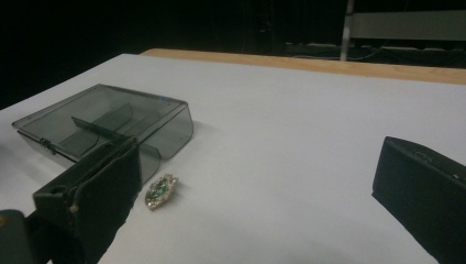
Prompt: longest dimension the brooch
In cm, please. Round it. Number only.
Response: 4

